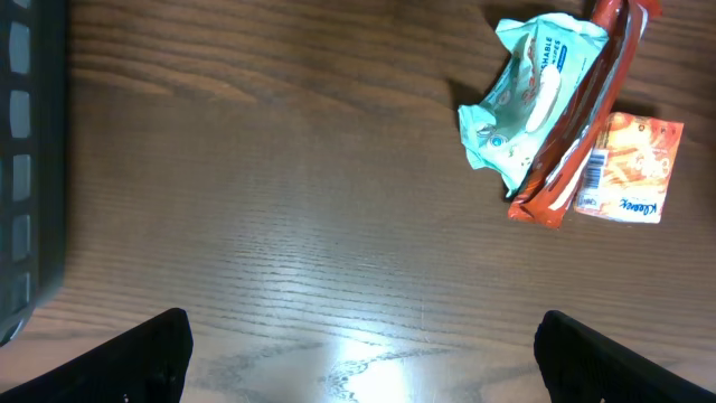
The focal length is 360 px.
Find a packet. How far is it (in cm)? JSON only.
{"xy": [630, 163], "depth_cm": 25.0}
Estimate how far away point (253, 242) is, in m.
0.278
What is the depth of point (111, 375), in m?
0.069
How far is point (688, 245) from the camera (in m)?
0.293
